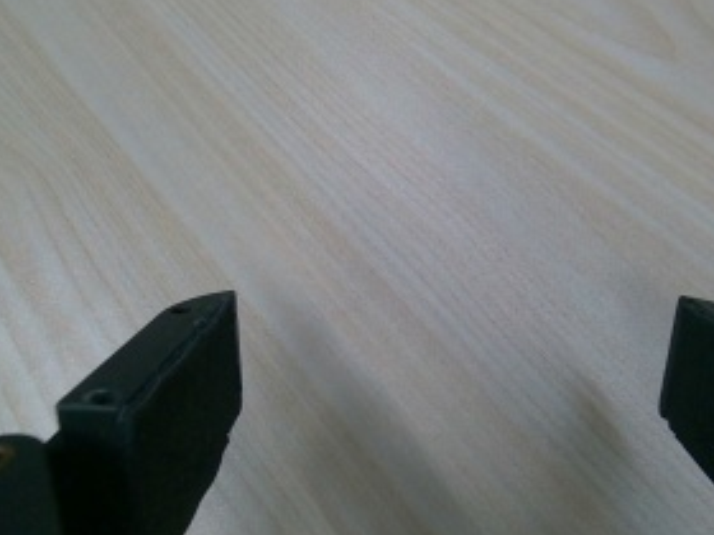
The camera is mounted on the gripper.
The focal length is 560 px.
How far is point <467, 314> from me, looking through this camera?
12.9 cm
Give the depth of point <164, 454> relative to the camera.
6.9 cm
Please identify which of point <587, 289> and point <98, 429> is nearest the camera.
point <98, 429>
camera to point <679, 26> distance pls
15.4 cm
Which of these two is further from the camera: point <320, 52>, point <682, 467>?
point <320, 52>
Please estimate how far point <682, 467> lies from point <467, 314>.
5.6 cm
